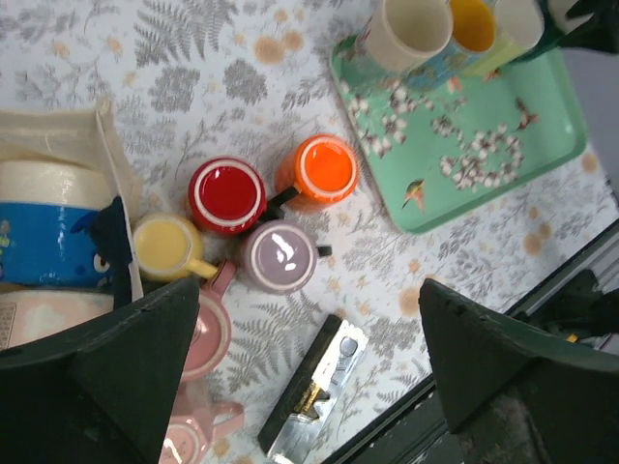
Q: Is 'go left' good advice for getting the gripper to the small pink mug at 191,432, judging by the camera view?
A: yes
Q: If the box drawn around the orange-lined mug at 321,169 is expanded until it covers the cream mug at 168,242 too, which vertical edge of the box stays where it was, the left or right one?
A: right
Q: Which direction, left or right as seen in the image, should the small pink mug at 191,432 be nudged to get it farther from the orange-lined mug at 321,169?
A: left
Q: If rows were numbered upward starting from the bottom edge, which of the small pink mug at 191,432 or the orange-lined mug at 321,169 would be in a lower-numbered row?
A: the small pink mug
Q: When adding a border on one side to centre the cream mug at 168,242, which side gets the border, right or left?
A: left
